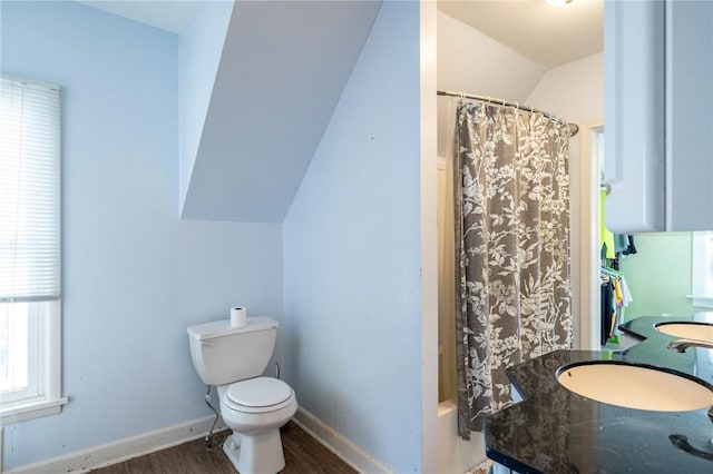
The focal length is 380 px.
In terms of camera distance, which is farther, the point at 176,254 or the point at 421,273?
the point at 176,254

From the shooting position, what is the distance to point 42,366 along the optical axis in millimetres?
1854

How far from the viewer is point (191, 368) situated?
7.47 feet

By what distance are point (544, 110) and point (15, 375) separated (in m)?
3.42

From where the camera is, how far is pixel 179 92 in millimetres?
2223

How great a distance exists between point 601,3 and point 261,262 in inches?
93.8

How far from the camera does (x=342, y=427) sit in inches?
82.0

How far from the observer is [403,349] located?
1700 millimetres

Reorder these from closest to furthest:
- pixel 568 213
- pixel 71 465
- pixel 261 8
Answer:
pixel 261 8
pixel 71 465
pixel 568 213

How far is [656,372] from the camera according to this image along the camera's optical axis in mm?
1045

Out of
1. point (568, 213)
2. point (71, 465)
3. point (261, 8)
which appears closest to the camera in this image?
point (261, 8)

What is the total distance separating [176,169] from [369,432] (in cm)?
182

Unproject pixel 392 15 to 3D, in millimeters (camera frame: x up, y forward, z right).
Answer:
(1015, 1723, 165)

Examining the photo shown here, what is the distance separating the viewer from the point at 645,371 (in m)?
1.07

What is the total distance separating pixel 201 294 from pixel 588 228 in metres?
2.49

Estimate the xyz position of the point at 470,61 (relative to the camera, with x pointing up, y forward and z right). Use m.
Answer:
(1.03, 2.22, 0.67)

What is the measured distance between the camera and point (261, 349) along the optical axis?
7.35ft

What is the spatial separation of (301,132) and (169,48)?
0.94 meters

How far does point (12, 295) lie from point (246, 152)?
4.19ft

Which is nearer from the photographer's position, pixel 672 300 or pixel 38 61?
pixel 38 61

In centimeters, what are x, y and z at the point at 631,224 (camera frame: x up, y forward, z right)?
(2, 46, 33)

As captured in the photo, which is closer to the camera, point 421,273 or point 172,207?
point 421,273

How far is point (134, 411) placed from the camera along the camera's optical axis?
6.82 ft
